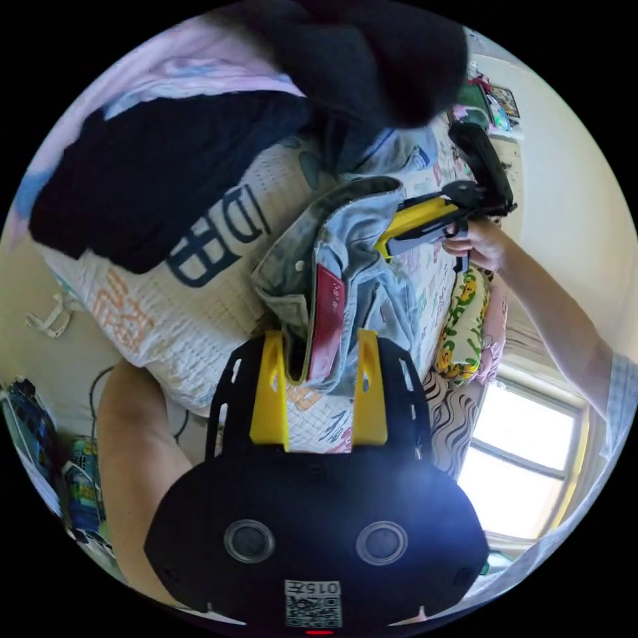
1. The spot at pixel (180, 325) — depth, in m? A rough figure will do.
~0.11 metres
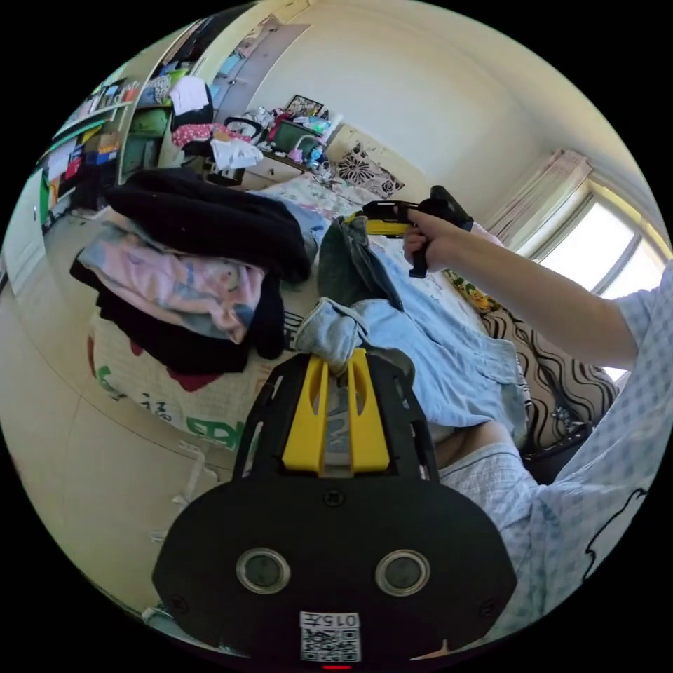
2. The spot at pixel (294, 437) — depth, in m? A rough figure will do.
~0.07 metres
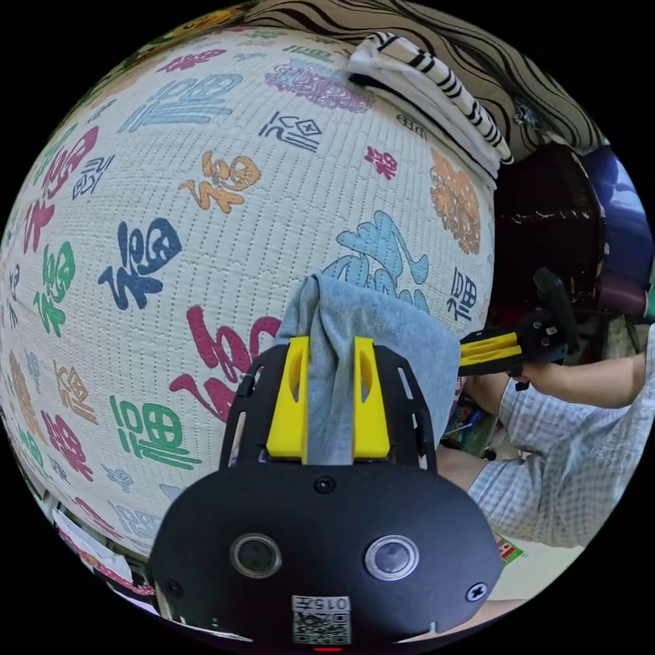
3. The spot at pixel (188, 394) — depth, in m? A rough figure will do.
~0.14 metres
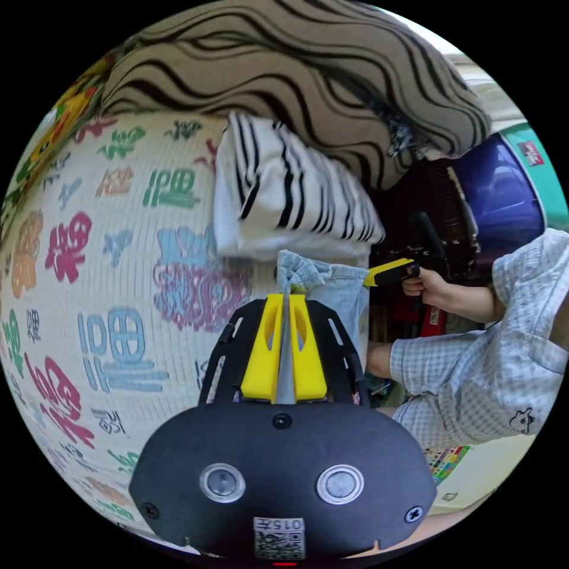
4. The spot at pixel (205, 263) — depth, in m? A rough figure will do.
~0.25 metres
